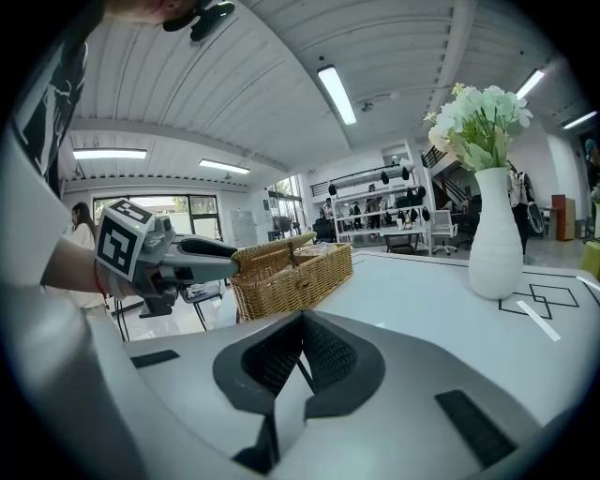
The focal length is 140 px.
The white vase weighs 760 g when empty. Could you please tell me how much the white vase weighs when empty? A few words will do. 760 g
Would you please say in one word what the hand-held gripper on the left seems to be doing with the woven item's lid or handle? Grasping
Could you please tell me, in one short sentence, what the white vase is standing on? The white vase is standing on the white table.
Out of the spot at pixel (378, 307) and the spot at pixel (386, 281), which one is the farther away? the spot at pixel (386, 281)
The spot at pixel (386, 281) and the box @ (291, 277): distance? approximately 24 cm
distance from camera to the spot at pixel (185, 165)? approximately 250 cm
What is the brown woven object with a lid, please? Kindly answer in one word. Basket
